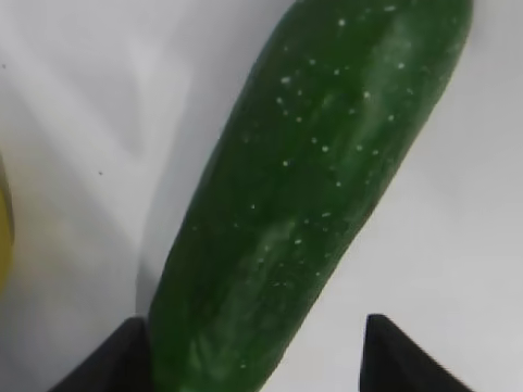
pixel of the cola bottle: no cola bottle visible
cucumber position in the image: (298, 206)
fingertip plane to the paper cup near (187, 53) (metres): can't see any paper cup
